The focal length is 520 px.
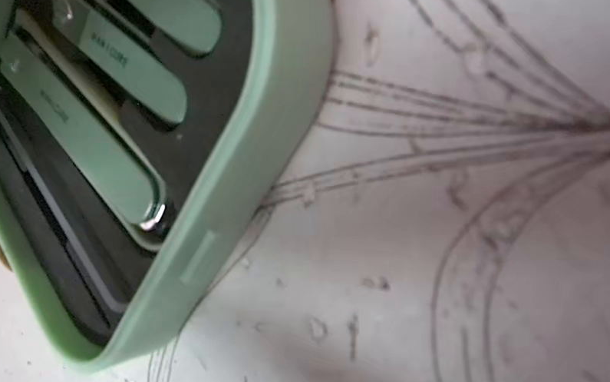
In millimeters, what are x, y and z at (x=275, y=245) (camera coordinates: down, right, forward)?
(10, -7, 110)

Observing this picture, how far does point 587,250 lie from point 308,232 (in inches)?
1.60

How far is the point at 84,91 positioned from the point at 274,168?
5.5 cm

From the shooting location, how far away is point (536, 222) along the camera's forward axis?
0.284 ft

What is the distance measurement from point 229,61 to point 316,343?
2.08 inches

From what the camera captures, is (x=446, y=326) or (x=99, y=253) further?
(x=99, y=253)

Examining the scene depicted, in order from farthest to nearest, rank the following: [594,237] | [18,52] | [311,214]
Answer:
[18,52] → [311,214] → [594,237]

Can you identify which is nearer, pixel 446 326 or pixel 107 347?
pixel 446 326

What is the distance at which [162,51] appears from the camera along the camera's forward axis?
0.107 m

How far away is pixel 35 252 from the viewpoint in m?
0.130

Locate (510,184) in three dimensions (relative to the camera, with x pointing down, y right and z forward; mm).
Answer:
(-1, 27, 88)

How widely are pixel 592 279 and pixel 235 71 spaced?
59mm

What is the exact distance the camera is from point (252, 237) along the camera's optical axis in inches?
4.43

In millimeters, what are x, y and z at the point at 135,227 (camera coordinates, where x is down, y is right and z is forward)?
(8, -38, 114)

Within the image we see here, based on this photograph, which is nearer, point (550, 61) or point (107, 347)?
point (550, 61)

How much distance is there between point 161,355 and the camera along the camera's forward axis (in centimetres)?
12.9

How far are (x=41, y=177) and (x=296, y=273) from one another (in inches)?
2.92

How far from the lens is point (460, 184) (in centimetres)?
9.1

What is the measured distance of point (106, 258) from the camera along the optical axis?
119mm

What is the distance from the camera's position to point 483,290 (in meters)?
0.090

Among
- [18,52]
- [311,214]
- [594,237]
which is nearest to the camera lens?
[594,237]

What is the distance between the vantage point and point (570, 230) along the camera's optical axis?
3.34 inches

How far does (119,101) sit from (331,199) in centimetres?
5.3
